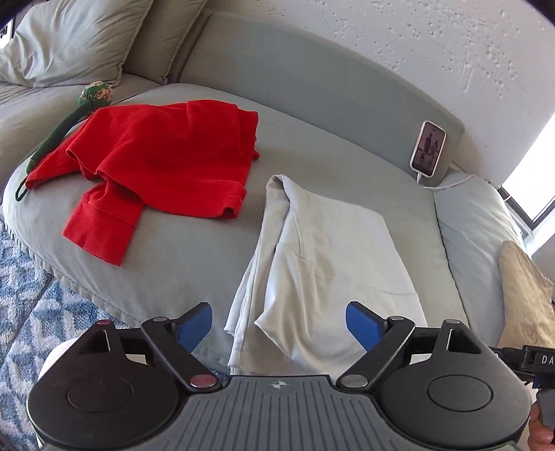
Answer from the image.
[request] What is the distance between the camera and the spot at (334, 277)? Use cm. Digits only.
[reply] 27.7
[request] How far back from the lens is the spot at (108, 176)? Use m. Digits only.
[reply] 0.218
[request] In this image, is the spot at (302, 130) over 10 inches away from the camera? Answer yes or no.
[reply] yes
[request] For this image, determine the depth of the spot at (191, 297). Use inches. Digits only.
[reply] 9.0
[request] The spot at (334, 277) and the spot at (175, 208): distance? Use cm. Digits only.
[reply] 18.6
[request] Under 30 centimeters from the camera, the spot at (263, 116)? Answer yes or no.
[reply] no
